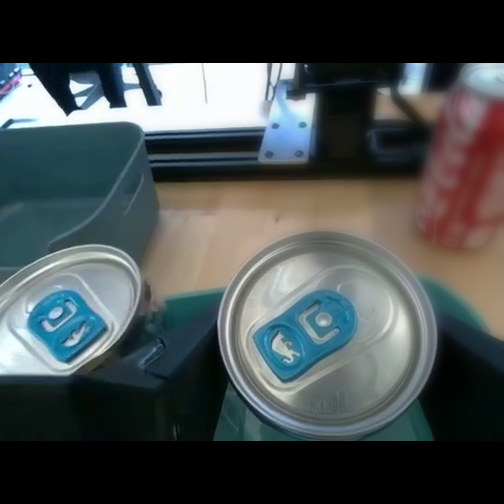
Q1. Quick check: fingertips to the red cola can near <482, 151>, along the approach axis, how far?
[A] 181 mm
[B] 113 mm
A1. B

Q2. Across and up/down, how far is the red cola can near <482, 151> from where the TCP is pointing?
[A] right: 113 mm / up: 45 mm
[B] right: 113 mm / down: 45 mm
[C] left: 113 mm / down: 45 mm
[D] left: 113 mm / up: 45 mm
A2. A

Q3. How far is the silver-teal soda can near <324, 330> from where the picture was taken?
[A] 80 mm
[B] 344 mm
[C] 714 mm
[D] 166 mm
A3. A

